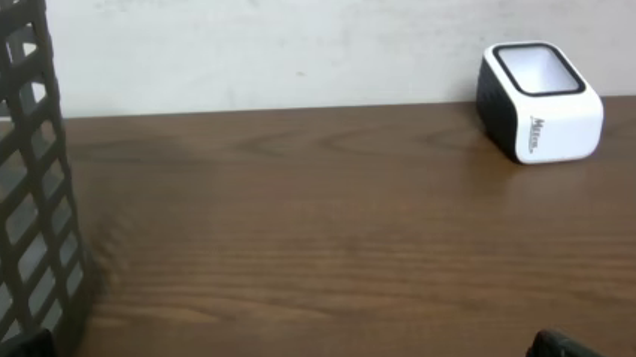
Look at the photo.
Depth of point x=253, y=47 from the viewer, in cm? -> about 56.5 cm
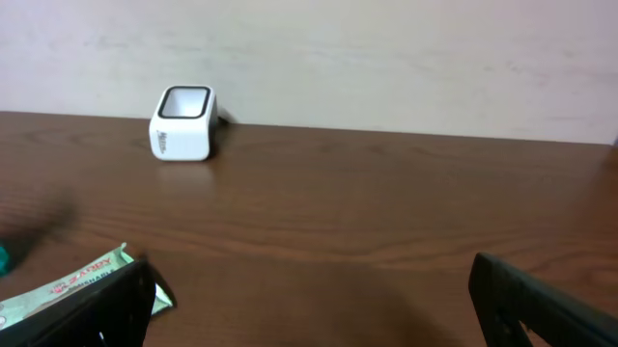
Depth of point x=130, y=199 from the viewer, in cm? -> about 39.3 cm
